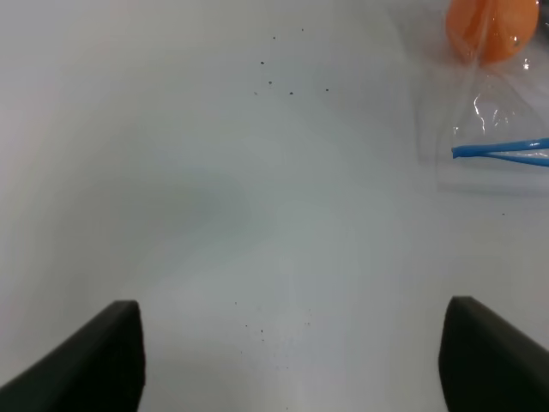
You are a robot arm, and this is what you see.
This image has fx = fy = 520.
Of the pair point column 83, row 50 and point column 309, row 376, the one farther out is point column 83, row 50.
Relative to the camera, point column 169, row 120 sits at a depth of 0.453m.
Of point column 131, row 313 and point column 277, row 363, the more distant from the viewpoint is point column 277, row 363.
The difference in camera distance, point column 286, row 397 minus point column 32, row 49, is -0.139m.
